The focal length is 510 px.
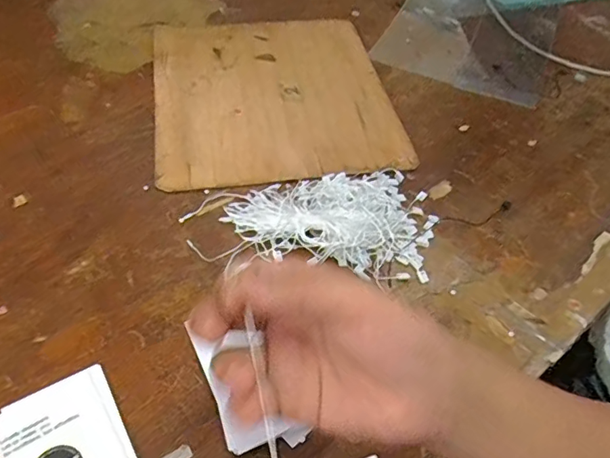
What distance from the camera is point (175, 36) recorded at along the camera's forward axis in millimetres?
609

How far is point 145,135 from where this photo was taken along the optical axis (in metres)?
0.50

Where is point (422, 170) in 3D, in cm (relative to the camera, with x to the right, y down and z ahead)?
(11.2, -5.6, 49.0)

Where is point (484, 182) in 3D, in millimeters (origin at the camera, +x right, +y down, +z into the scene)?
(170, -44, 483)

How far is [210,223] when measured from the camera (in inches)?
17.00

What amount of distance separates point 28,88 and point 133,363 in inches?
14.07

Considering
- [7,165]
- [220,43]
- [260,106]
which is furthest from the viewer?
[220,43]

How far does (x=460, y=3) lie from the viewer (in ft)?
2.36

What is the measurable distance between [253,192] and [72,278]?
162mm

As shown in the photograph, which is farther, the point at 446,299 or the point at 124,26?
the point at 124,26

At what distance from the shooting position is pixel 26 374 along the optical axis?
33.8 centimetres

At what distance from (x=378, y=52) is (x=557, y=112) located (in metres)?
0.23

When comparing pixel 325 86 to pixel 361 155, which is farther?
pixel 325 86

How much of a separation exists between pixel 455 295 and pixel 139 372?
0.24 meters

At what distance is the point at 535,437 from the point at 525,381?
28mm

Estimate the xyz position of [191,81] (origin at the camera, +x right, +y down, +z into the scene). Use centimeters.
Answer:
(-12.4, -16.1, 55.8)

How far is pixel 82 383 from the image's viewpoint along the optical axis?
1.089ft

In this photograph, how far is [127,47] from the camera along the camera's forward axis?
23.75 inches

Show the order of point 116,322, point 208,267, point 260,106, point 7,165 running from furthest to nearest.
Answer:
1. point 260,106
2. point 7,165
3. point 208,267
4. point 116,322

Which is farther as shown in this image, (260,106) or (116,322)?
(260,106)

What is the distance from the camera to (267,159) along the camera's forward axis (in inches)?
19.12

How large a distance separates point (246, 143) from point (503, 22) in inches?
16.70

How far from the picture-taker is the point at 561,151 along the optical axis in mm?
519
